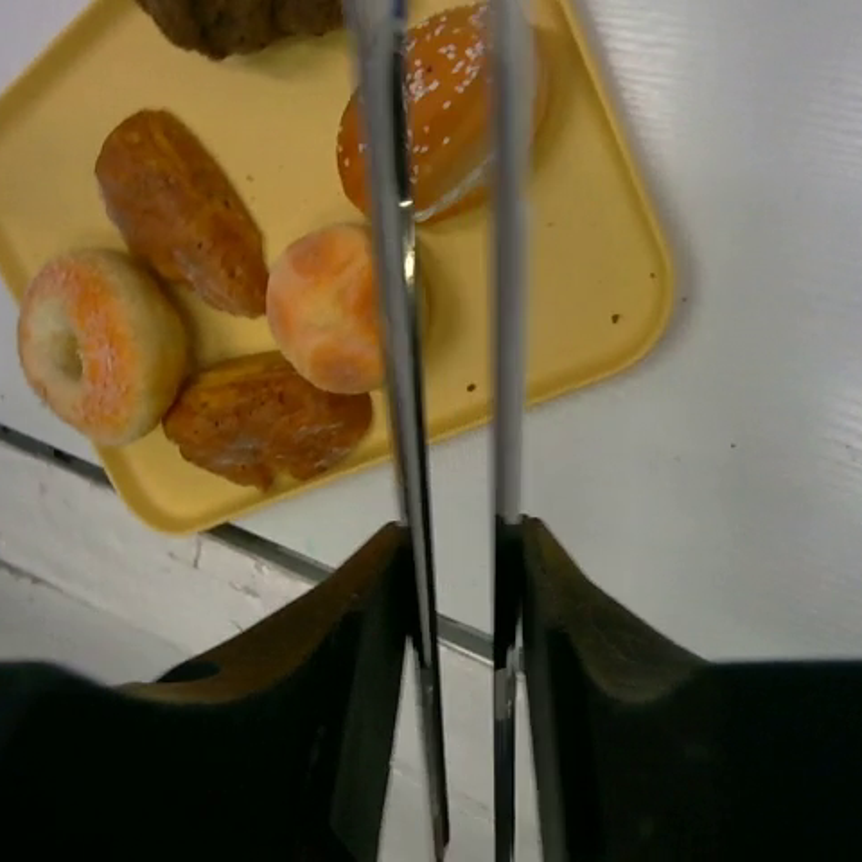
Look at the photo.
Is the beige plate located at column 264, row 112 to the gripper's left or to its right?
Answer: left
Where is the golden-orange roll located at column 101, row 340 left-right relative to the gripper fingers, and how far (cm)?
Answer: 15.6 cm to the left
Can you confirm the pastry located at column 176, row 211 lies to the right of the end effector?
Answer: no
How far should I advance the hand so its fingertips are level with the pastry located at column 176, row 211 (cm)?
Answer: 17.7 cm
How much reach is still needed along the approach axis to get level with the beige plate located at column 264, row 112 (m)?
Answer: 0.201 m
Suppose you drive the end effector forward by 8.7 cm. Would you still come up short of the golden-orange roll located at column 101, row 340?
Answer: yes
